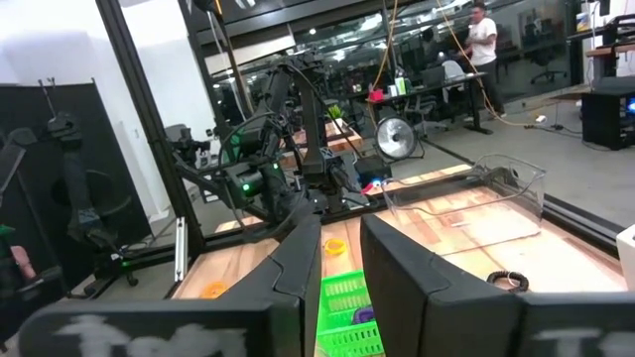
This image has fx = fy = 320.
> Would a leftward sideways sweep of the gripper, in the camera's view, be the direction that could clip the purple keychain seen at (360, 313)?
No
> Seen from the camera, does reaching the purple keychain seen at (360, 313) from its right put the hand between the black coiled keychain seen at (501, 274) and the purple keychain seen at (360, 313)?
Yes
